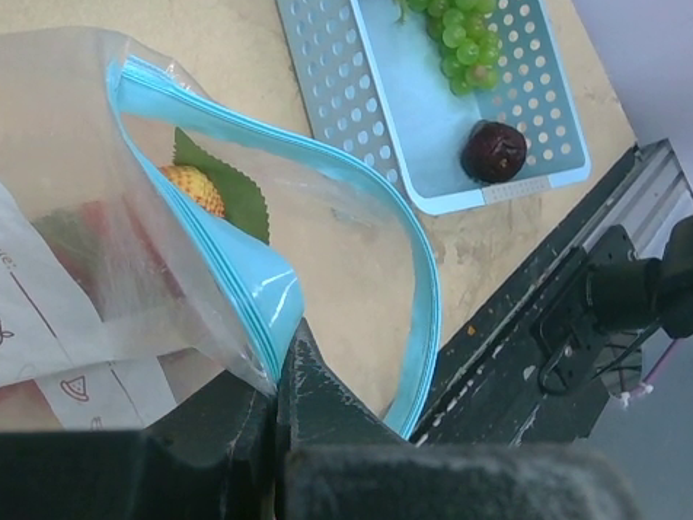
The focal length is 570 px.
Query: Would you say the spot at (683,351) sits under 150 centimetres away from the camera? (Y/N)
Result: Y
Query: Would you say the spot at (326,53) sits under 64 centimetres away from the camera? (Y/N)
Result: Y
Query: Would you say the spot at (612,16) sits under 50 centimetres away from the camera? (Y/N)
Result: N
Query: Would you say the spot at (63,513) sits under 5.1 centimetres away from the camera? (Y/N)
Result: Y
Query: Would you say the spot at (486,198) sits under 68 centimetres away from the camera? (Y/N)
Result: Y
Query: Would you say the spot at (332,322) sits under 30 centimetres away from the camera? (Y/N)
Result: N
Query: What's the z-distance of the spot at (153,19) from the camera? No need to be exact. Say it as you would aloud.
Result: thirty-four centimetres
Query: Between the spot at (683,351) and the spot at (332,322), how far is it? No need to be exact. Say it as you would aloud.
Result: forty-eight centimetres
